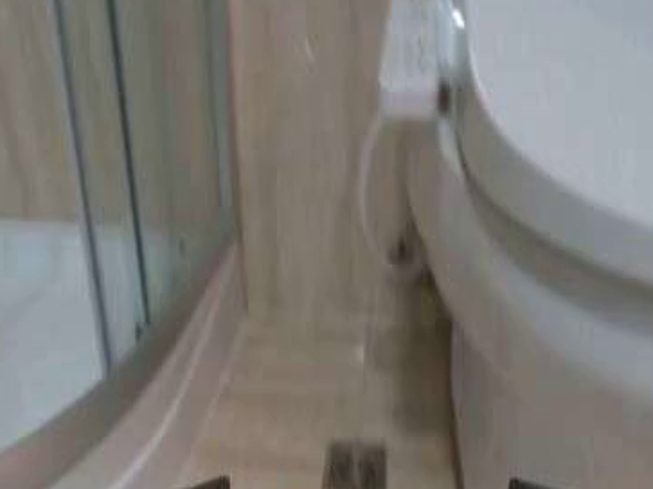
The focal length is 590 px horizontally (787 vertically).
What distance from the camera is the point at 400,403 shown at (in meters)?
1.015

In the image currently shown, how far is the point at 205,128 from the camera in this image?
103.4 cm

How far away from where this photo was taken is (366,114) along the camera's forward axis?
0.995 meters

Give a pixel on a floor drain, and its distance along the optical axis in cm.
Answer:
[355,468], 90.0 cm

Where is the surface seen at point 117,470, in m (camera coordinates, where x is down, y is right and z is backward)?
(0.216, -0.266, -0.739)

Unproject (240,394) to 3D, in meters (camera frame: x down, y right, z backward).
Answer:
(0.199, -0.151, -1.026)

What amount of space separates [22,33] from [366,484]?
81.8 centimetres

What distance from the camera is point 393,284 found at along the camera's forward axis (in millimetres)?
1092

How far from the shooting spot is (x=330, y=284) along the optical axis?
1.090 meters

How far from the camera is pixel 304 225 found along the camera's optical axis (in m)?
1.064

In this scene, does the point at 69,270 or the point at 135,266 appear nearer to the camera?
the point at 135,266

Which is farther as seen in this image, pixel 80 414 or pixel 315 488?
pixel 315 488

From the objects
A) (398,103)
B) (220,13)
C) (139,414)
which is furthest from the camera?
(220,13)

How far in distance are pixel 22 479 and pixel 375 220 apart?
0.627m

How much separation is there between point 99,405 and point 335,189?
19.17 inches

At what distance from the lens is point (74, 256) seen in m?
1.137

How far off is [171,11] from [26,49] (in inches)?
10.96

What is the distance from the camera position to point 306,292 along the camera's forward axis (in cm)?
110.1
